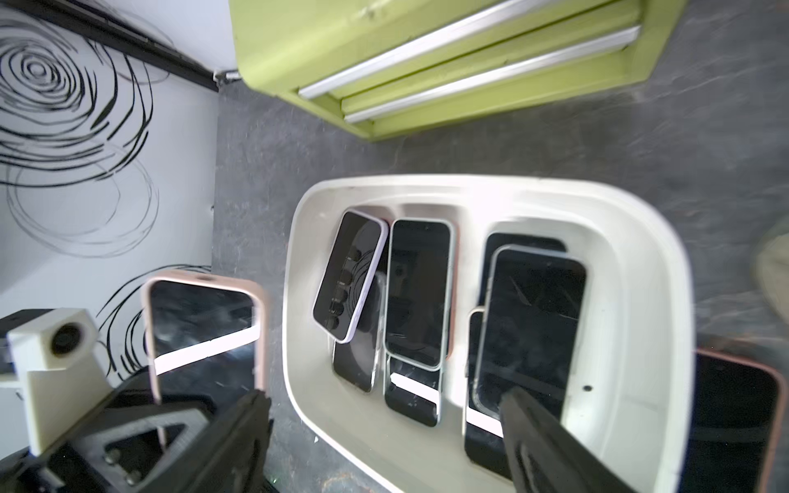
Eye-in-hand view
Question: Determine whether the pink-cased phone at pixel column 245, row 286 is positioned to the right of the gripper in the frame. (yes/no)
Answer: no

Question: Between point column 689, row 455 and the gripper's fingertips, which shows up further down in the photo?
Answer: point column 689, row 455

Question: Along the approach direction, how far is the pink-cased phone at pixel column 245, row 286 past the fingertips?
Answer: 93 millimeters

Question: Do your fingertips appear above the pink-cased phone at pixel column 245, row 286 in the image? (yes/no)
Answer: no

